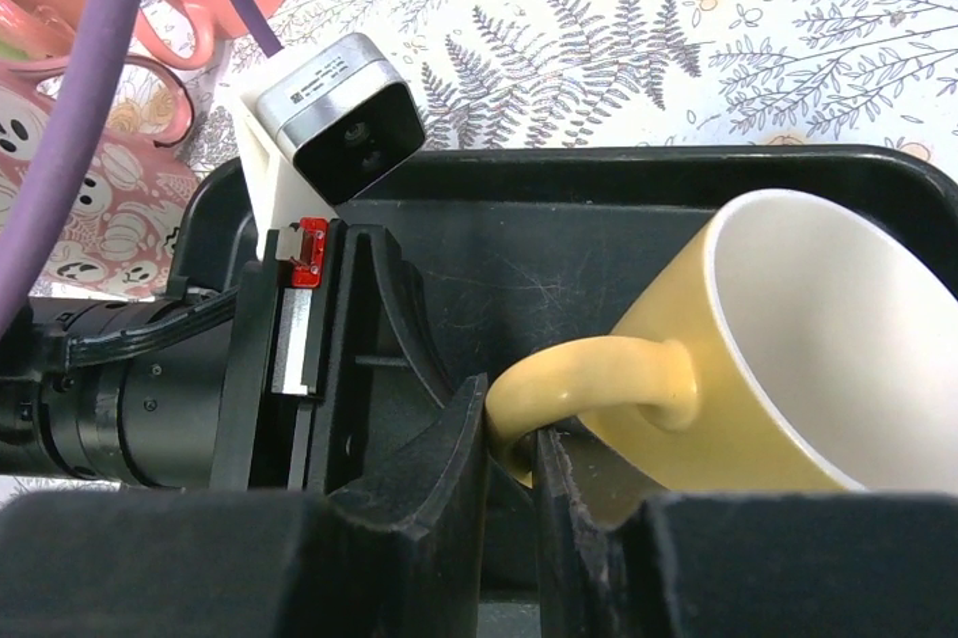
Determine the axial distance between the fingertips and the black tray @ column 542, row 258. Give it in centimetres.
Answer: Around 10.1 cm
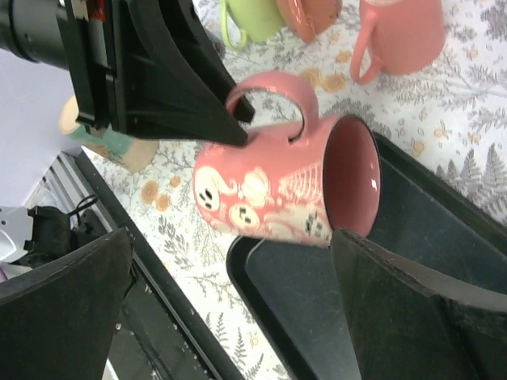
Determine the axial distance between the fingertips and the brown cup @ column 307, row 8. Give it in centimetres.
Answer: Around 39.4 cm
